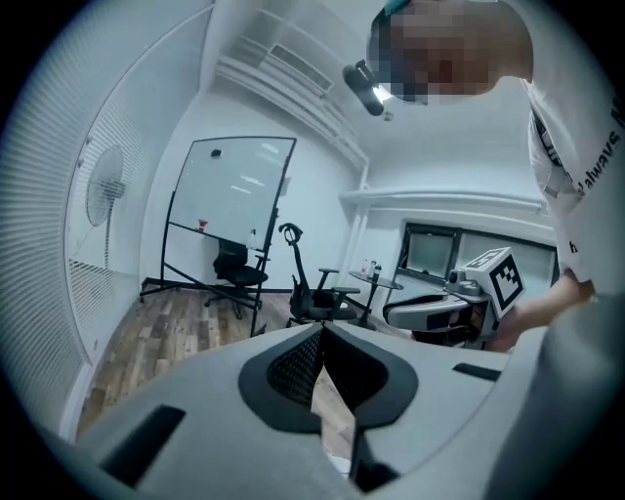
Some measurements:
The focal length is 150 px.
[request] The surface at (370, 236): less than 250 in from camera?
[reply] Yep.
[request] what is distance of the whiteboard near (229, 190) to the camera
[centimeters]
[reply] It's about 101.6 cm away.
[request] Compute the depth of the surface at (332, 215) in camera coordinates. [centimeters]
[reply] 277.1 cm.
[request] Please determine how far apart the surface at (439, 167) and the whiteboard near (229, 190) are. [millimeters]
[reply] Around 2880 mm, point to point.
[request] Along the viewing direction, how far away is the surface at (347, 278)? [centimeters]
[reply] About 296.0 cm.
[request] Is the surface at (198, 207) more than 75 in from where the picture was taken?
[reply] Nope.
